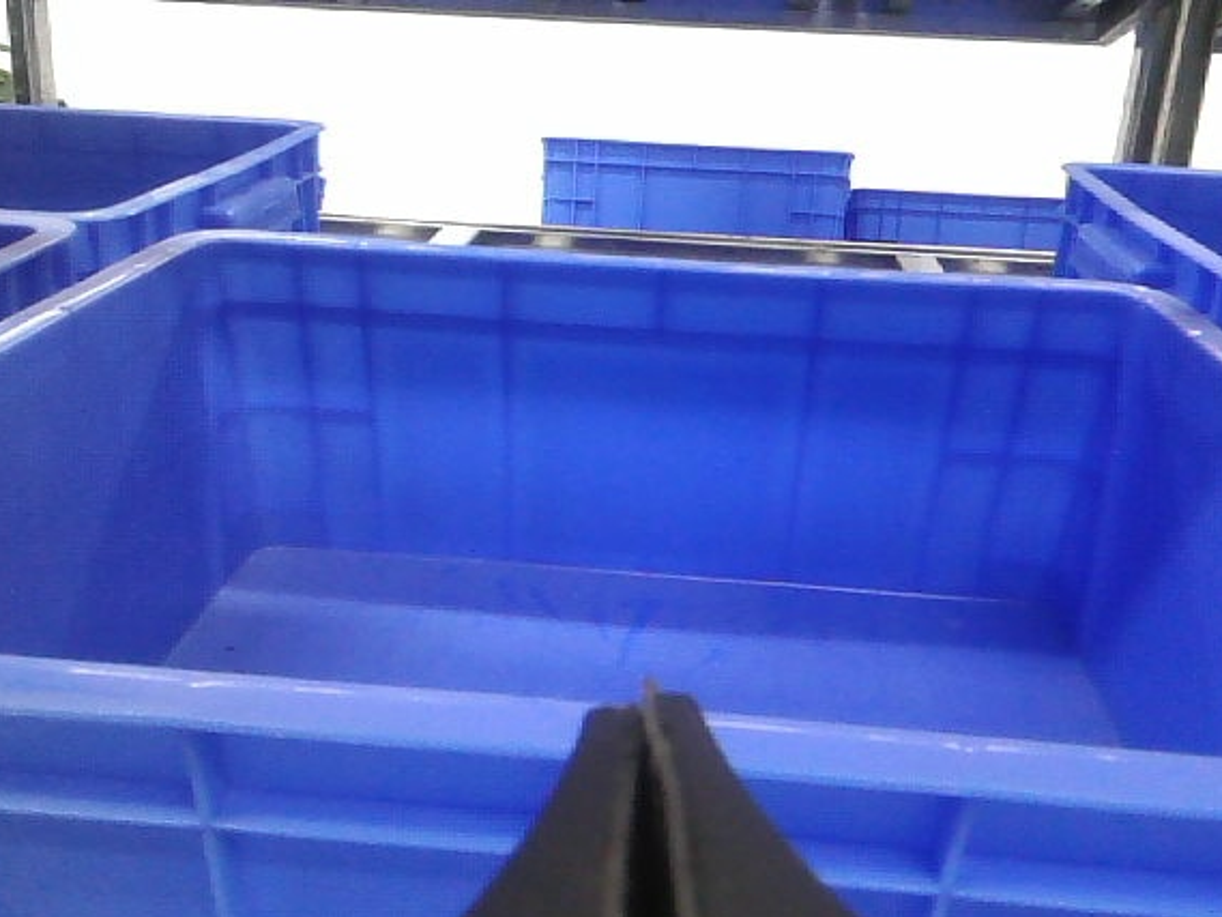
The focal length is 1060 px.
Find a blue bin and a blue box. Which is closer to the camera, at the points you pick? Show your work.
Blue bin: at (608, 183), depth ≈ 147.5 cm
Blue box: at (883, 215), depth ≈ 173.6 cm
Compare the depths: 147.5 < 173.6
Answer: blue bin
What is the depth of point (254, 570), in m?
0.518
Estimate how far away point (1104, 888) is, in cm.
19.3
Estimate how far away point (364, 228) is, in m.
1.143
